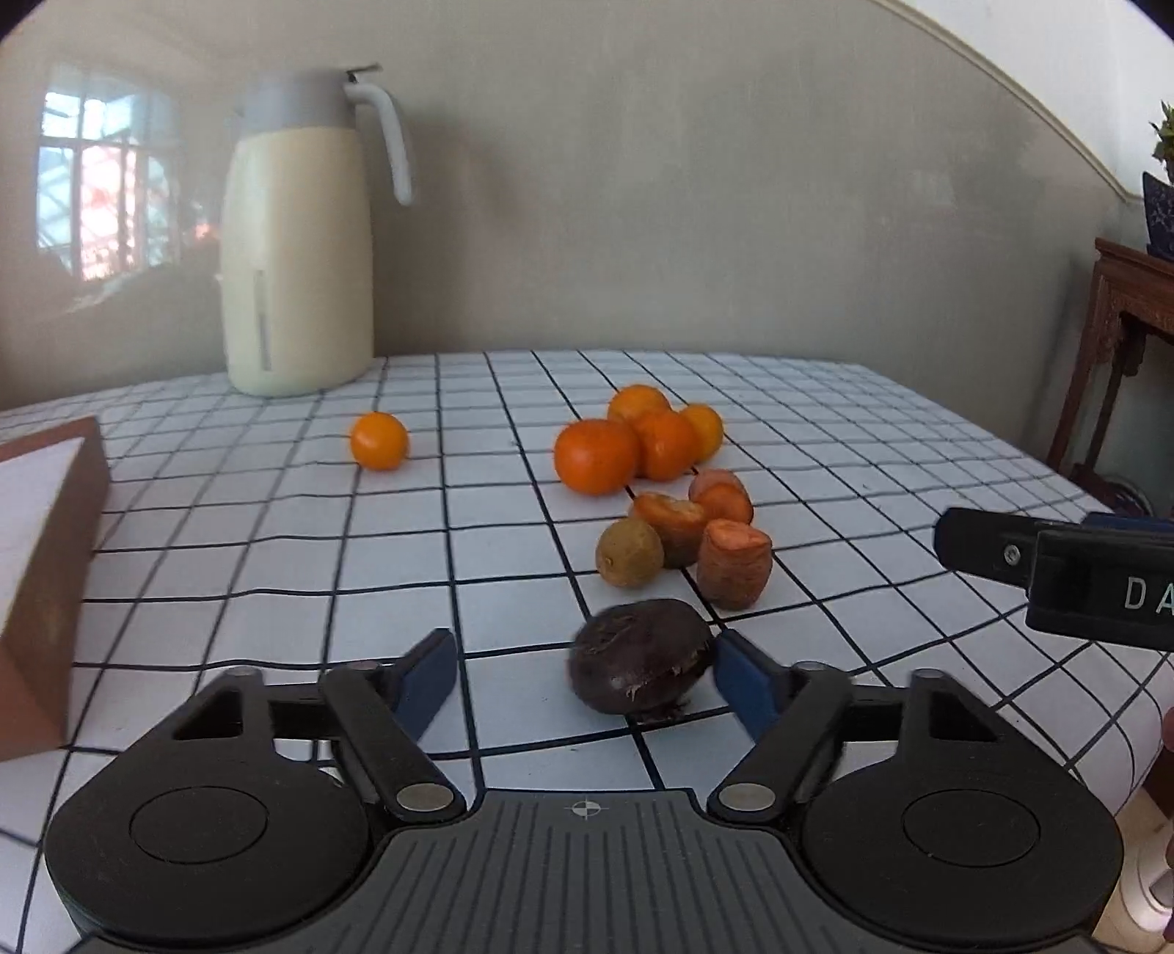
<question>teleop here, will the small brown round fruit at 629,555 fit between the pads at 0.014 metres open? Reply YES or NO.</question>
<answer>NO</answer>
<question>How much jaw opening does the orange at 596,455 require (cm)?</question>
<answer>The orange at 596,455: about 4.1 centimetres.</answer>
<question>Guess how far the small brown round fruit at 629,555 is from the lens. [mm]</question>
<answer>Roughly 201 millimetres from the viewpoint.</answer>
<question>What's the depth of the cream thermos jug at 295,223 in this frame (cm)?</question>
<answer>Estimated at 32.5 centimetres.</answer>
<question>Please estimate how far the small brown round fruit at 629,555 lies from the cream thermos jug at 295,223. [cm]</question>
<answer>Around 34.7 centimetres.</answer>
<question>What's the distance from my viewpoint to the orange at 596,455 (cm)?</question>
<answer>It's about 26.0 centimetres away.</answer>
